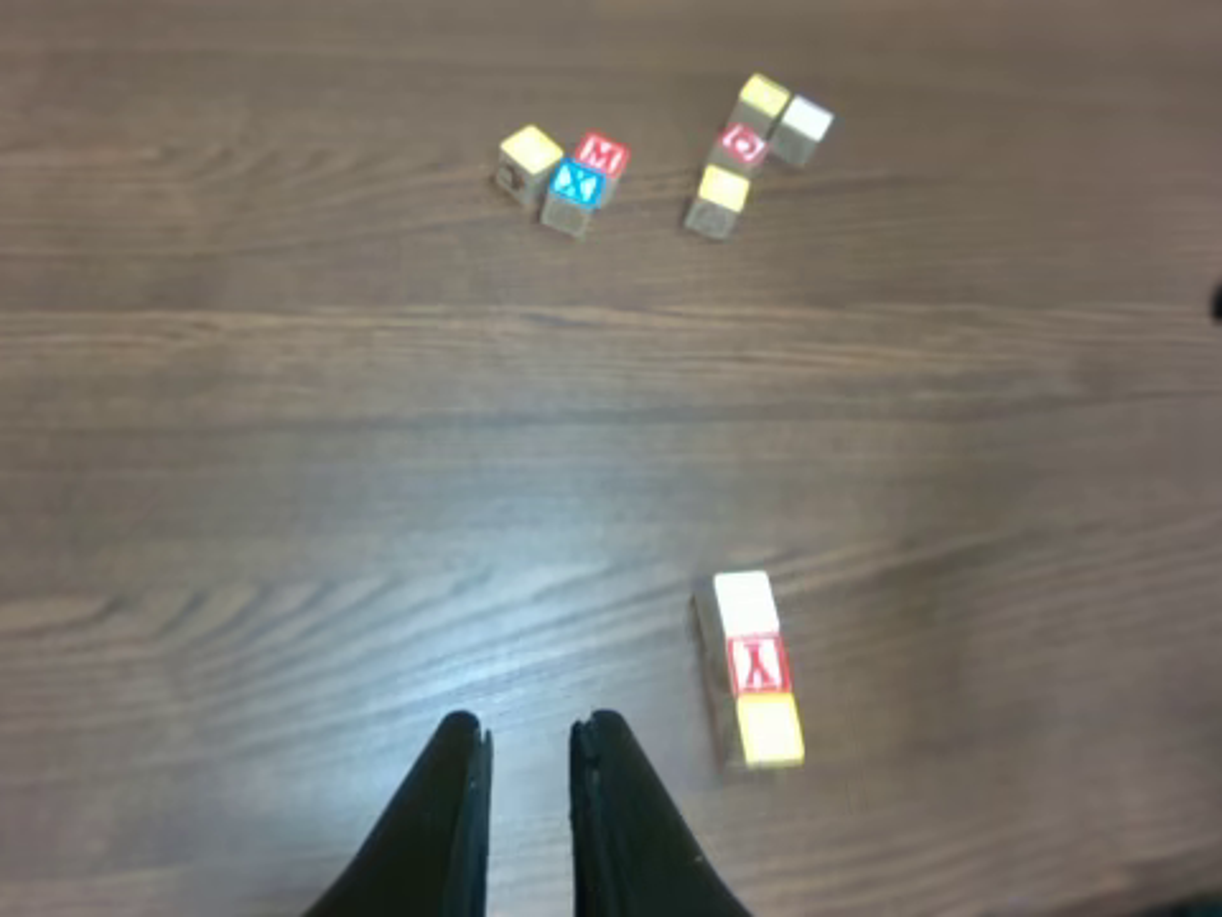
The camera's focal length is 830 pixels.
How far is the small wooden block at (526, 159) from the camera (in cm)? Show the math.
Real size ≈ 4.3 cm
Opposite edges: (510, 193), (541, 131)
Size in pixels = sqrt((541 - 510)^2 + (193 - 131)^2) = 69 px
Distance from the camera = focal length * real size / size in pixels = 830 * 4.3 / 69 = 51.7 cm
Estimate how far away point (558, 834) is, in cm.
38.5
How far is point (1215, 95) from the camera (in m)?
0.736
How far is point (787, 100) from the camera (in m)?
0.627
